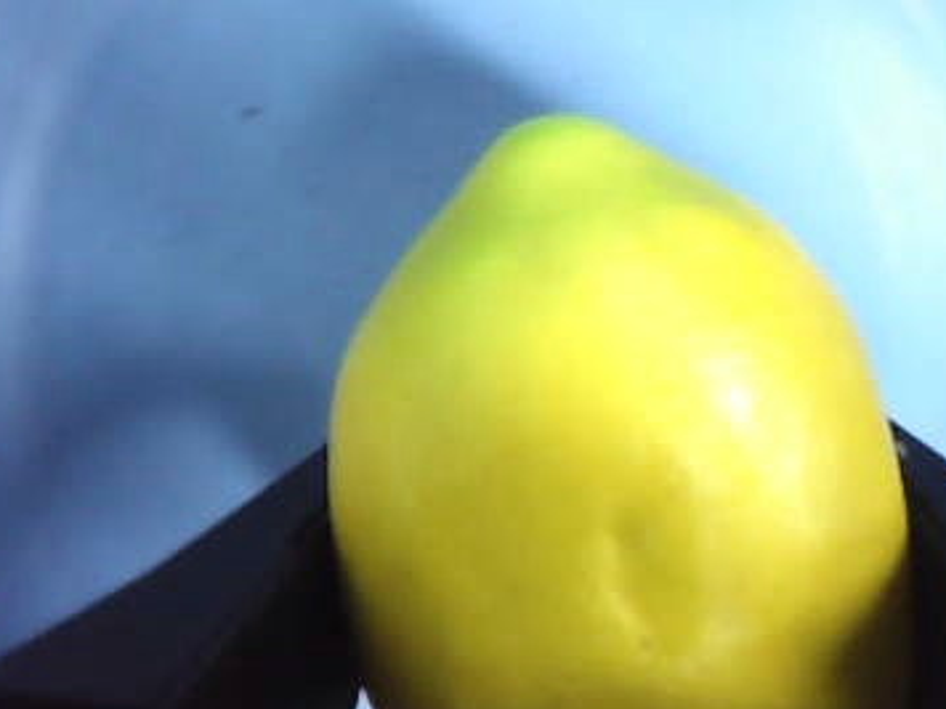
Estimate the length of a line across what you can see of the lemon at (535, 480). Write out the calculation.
True size ≈ 5.1 cm
Opposite edges: (328, 480), (902, 480)
Size in the image = 902 - 328 = 574 px
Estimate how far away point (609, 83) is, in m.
0.20
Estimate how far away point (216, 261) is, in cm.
17.7
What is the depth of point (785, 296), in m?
0.11
